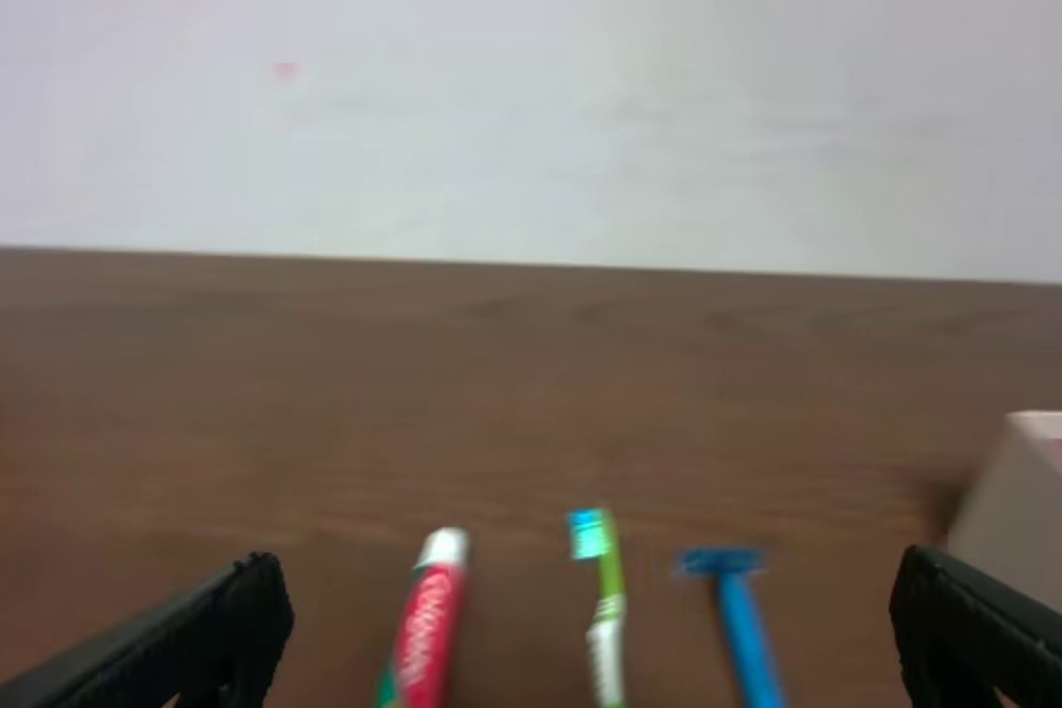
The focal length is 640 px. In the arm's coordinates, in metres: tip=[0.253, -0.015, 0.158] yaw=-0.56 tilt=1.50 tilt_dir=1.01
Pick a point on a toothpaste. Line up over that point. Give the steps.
Toothpaste: pixel (423, 630)
Spot straight below the gripper: below the image
Gap right in the image ≈ -0.048 m
Gap up in the image ≈ 0.097 m
Image right, in the arm's axes = (cos(yaw), sin(yaw)) = (cos(-0.56), sin(-0.56)) = (0.847, -0.531)
Image up, in the arm's axes = (-sin(yaw), cos(yaw)) = (0.531, 0.847)
Move = gap right · image right + gap up · image up = -0.048 · (0.847, -0.531) + 0.097 · (0.531, 0.847) = (0.011, 0.108) m
Goal = tip + move = (0.253, -0.015) + (0.011, 0.108) = (0.264, 0.093) m
Length of the move = √(0.011² + 0.108²) = 0.109 m
Lined up already (within 0.02 m)? 0.109 ≥ 0.02, so no
